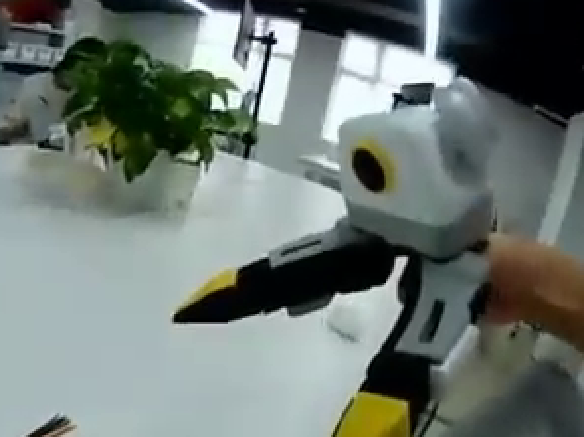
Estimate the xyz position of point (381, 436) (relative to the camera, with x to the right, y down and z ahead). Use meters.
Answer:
(0.033, 0.067, 0.121)

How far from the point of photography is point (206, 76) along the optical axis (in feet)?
2.408

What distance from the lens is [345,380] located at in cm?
43.3

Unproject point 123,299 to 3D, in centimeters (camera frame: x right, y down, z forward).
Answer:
(-18.9, 9.0, 43.8)

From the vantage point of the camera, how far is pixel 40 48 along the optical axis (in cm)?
460.2

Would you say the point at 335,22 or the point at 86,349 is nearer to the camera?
the point at 86,349

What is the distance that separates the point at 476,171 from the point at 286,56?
5456 millimetres

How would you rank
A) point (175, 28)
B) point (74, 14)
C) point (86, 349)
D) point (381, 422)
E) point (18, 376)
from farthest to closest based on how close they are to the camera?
point (175, 28) → point (74, 14) → point (86, 349) → point (18, 376) → point (381, 422)

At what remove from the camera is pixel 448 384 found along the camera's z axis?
0.141m

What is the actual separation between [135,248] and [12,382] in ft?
1.136

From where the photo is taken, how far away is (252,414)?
0.331 meters

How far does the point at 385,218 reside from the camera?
0.214 metres

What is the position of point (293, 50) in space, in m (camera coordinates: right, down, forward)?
(0.152, -2.192, 5.208)

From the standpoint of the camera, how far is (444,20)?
450.1cm

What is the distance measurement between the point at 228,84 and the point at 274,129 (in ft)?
15.245

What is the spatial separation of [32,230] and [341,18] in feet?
17.365

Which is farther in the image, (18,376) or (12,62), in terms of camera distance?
(12,62)

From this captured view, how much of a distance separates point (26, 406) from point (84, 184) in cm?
59.8

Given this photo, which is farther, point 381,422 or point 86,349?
point 86,349

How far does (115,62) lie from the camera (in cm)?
68.9

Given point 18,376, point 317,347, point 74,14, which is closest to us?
point 18,376

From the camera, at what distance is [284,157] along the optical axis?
17.439 ft

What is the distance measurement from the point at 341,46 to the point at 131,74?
494.7 centimetres
